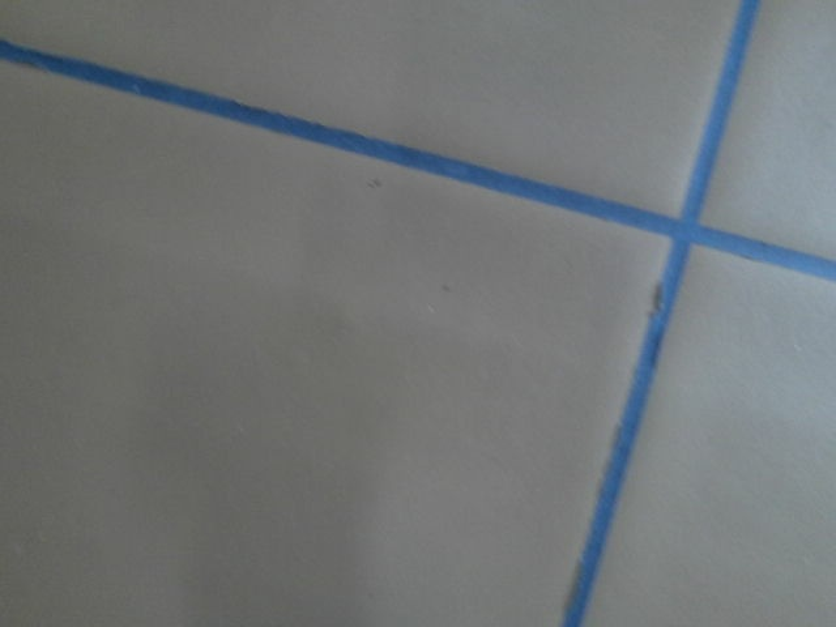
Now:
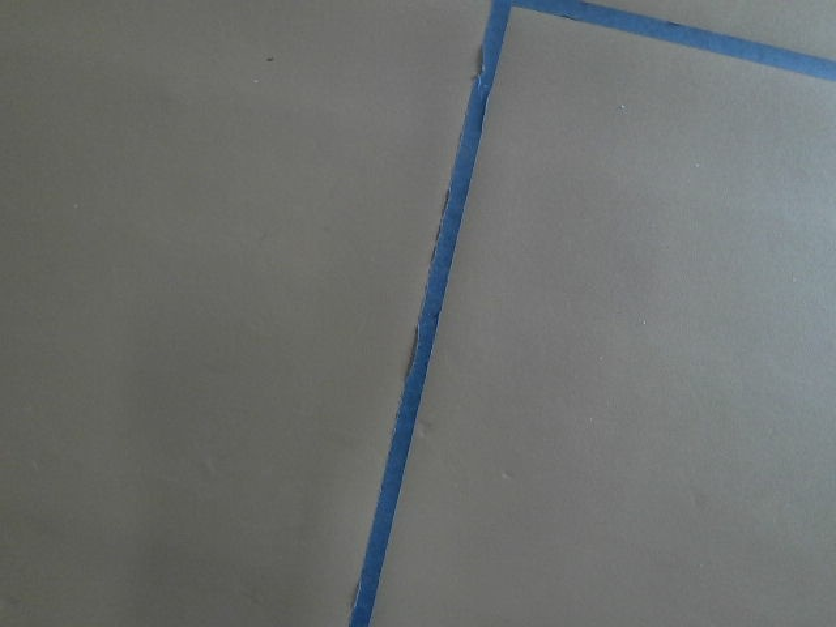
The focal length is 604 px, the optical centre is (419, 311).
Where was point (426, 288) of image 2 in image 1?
[593, 524]
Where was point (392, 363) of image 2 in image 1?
[555, 599]
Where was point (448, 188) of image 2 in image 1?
[620, 425]
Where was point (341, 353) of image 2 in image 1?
[504, 586]
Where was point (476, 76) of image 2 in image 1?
[653, 313]
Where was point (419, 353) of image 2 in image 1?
[583, 589]
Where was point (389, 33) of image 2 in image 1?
[568, 266]
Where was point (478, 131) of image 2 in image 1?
[653, 368]
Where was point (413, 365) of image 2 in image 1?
[576, 601]
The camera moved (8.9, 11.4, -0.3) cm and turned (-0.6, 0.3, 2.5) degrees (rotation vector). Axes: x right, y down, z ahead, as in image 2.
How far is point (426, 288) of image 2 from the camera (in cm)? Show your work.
Match in image 1: (593, 524)
Lens distortion: small
Corrected for the turn = (593, 524) rotated by (0.6, -0.3, -2.5) degrees = (598, 509)
Parallax in y = 509 - 288 = 221 px
Pixels from centre = 509 - 311 = 198 px
Depth = (focal length * move down - pixels from centre * move ahead) / parallax = (604 * 11.4 - 198 * (-0.3)) / 221 = (6885.6 - (-59.4)) / 221 = 6945 / 221 = 31.4 cm
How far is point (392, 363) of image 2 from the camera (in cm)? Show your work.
Match in image 1: (555, 599)
Lens distortion: small
Corrected for the turn = (555, 599) rotated by (0.6, -0.3, -2.5) degrees = (563, 585)
Parallax in y = 585 - 363 = 222 px
Pixels from centre = 585 - 311 = 274 px
Depth = (focal length * move down - pixels from centre * move ahead) / parallax = (604 * 11.4 - 274 * (-0.3)) / 222 = (6885.6 - (-82.2)) / 222 = 6967.8 / 222 = 31.4 cm
